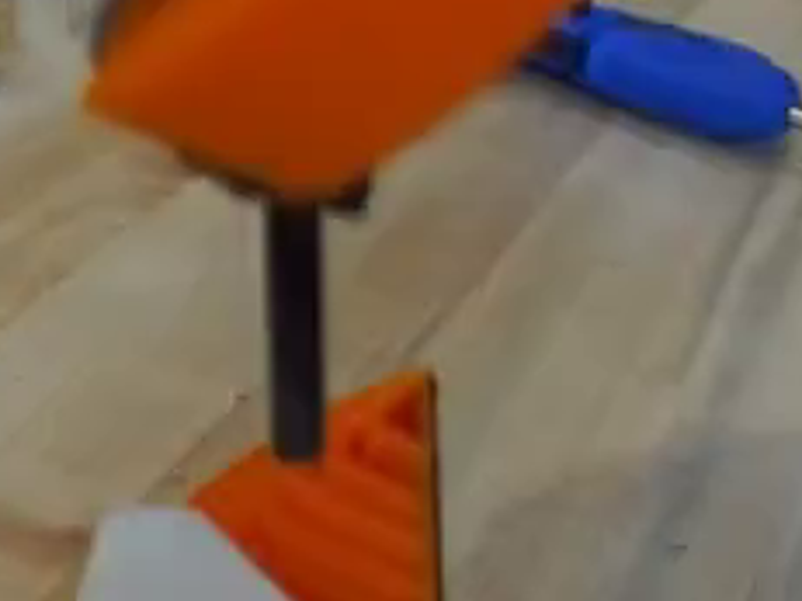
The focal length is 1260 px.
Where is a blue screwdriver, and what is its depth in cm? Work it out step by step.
Position in the image: (664, 71)
Edges: (662, 124), (692, 32)
Apparent span = √((692 − 662)² + (124 − 32)²) = 97 px
Real span ≈ 4.6 cm
Depth = focal length × real span ÷ apparent span = 1260 × 4.6 ÷ 97 = 59.8 cm
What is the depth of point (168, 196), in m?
0.535
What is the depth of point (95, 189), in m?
0.532
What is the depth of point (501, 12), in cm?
7.6
